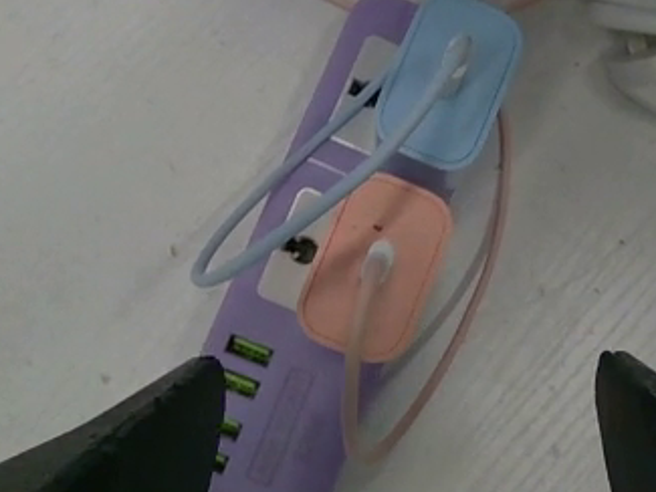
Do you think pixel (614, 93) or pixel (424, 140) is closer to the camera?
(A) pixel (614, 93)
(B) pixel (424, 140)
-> (B) pixel (424, 140)
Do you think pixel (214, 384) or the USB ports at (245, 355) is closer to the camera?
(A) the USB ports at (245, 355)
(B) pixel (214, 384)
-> (B) pixel (214, 384)
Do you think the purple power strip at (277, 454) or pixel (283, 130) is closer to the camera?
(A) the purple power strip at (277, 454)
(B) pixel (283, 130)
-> (A) the purple power strip at (277, 454)
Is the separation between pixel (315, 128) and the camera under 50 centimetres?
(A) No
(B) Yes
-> (B) Yes
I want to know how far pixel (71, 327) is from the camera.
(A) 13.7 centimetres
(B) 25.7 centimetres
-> (B) 25.7 centimetres
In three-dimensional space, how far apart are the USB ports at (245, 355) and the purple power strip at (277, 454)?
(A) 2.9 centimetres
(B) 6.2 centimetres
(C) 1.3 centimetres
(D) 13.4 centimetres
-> (A) 2.9 centimetres
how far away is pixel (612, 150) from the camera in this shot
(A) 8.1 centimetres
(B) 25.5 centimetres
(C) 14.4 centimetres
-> (B) 25.5 centimetres
